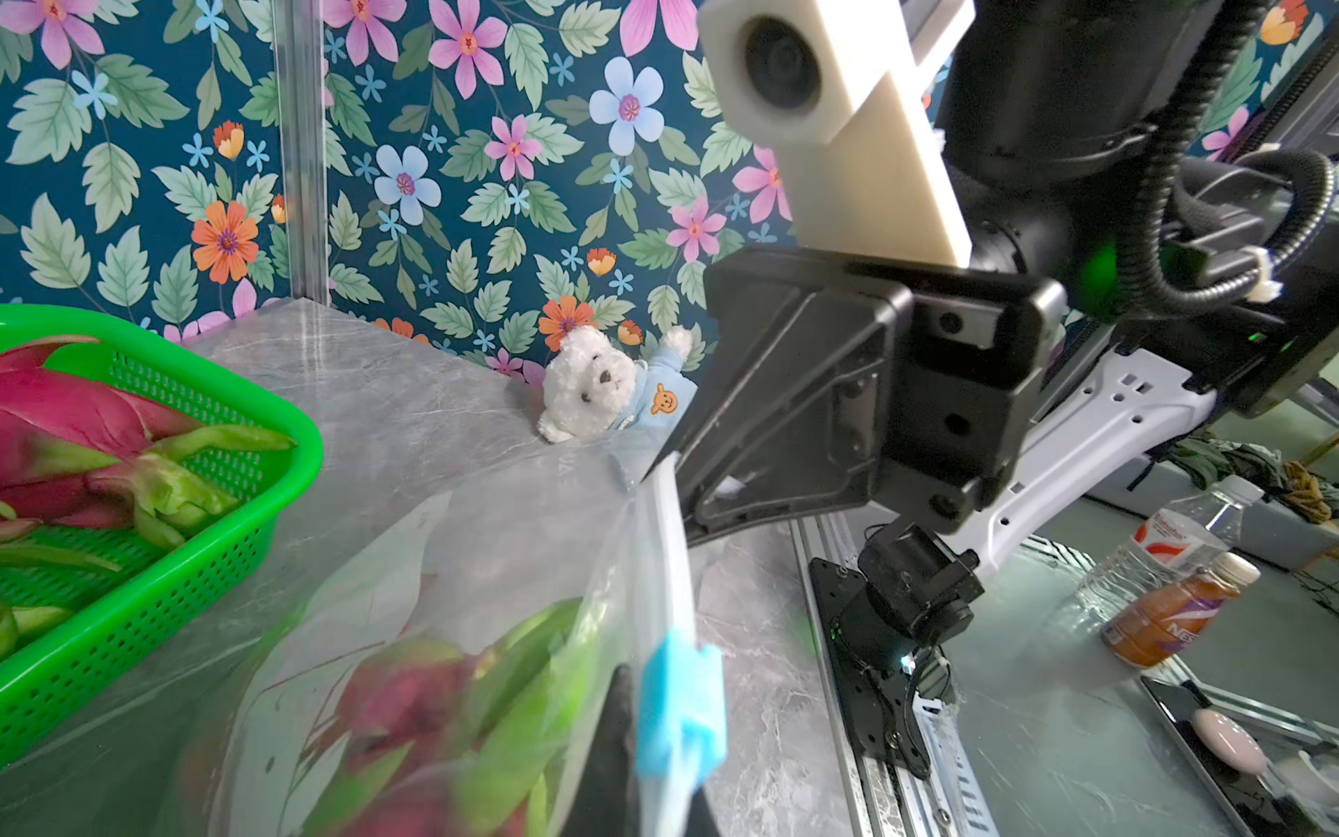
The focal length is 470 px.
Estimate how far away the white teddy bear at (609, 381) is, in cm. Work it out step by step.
True span ≈ 17.8 cm
Edge pixels: (543, 386), (683, 376)
Span in the image = √((683 − 543)² + (386 − 376)²) = 140 px
Distance = focal length × true span ÷ span in the image = 470 × 17.8 ÷ 140 = 59.8 cm
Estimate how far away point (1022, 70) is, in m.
0.13
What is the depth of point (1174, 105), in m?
0.14
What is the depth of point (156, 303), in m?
0.48
